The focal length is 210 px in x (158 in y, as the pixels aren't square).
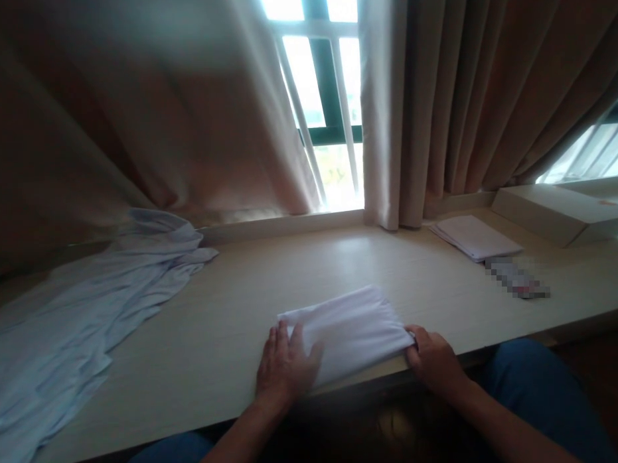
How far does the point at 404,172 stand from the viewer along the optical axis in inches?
22.19

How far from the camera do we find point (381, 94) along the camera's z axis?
0.47 m

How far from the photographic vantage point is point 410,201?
2.014 feet

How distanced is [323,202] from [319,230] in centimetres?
16.3

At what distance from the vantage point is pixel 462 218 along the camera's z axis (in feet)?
2.05

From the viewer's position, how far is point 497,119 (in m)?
0.52

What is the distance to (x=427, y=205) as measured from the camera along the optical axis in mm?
673

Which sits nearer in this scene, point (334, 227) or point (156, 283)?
point (156, 283)

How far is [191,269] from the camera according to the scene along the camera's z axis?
0.75m

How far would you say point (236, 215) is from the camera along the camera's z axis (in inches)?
35.16

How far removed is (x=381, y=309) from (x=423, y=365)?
0.474 ft

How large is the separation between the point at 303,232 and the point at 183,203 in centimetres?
37.9

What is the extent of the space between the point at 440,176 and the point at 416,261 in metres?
0.37

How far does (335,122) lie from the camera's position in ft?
2.23

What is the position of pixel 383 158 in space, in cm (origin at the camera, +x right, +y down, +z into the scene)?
(20.6, -27.8, 56.7)

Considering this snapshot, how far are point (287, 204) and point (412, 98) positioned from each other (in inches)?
21.35

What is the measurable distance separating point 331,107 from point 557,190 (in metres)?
0.92

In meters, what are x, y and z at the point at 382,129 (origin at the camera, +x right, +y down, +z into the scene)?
(0.187, -0.358, 0.521)

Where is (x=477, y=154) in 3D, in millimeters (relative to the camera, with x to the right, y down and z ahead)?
(588, -374, 615)
